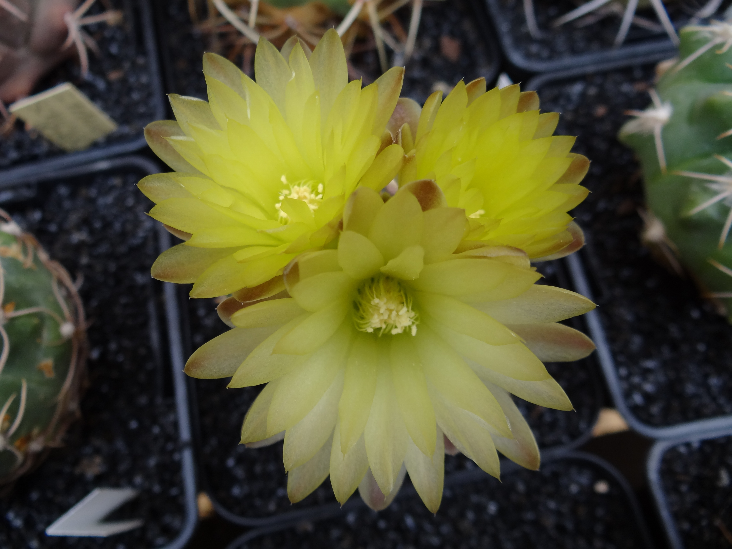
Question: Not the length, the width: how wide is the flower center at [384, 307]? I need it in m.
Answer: ~0.01 metres

